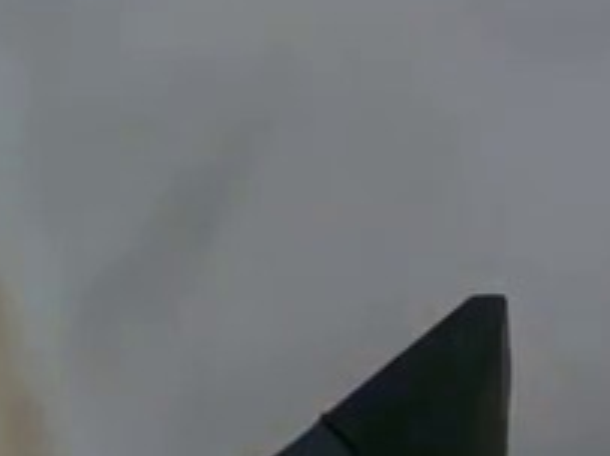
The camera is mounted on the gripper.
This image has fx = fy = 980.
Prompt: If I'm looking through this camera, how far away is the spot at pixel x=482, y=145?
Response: 14 cm

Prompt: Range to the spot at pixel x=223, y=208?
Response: 14 cm

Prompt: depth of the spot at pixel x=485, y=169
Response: 14 cm

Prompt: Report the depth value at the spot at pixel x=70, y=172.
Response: 14 cm

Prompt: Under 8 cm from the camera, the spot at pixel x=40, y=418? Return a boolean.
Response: false

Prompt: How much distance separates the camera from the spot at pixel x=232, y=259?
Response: 14 cm

